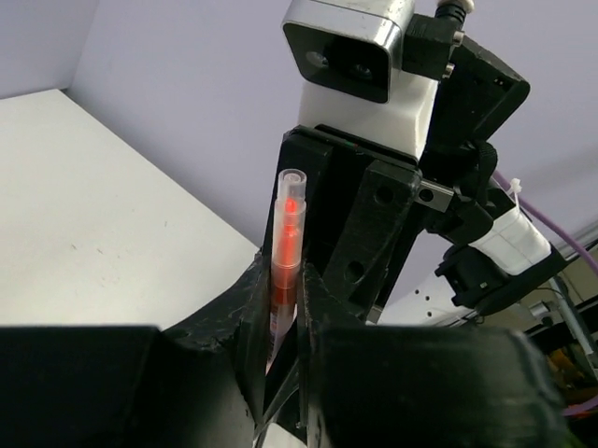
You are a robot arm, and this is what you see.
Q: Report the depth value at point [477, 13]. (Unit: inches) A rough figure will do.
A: Point [477, 13] sits about 23 inches away.
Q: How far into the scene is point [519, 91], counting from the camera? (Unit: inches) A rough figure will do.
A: I'd say 8 inches.
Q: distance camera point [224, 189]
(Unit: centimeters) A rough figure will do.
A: Roughly 84 centimeters from the viewpoint.
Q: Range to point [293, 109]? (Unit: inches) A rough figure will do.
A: 28 inches, roughly.
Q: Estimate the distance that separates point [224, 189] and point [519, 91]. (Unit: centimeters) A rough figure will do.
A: About 70 centimeters apart.
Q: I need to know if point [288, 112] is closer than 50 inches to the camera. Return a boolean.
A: True
